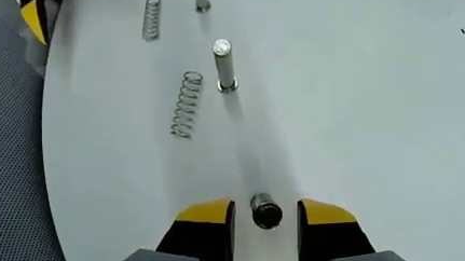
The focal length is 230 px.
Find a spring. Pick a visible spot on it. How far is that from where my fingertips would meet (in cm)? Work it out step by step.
Where the fingertips would meet: pixel (264, 208), depth ≈ 12.5 cm
Spring: pixel (192, 80), depth ≈ 18.8 cm
Forward = object depth − fingertip depth = 18.8 − 12.5 = 6.3 cm
Right of the fingertips ≈ -6.0 cm
Down from the fingertips ≈ -8.1 cm
Distance = √(forward² + right² + down²) = √(6.3² + (-6.0)² + (-8.1)²) = 11.9 cm
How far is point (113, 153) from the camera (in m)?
0.162
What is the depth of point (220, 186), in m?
0.161
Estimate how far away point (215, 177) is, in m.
0.163
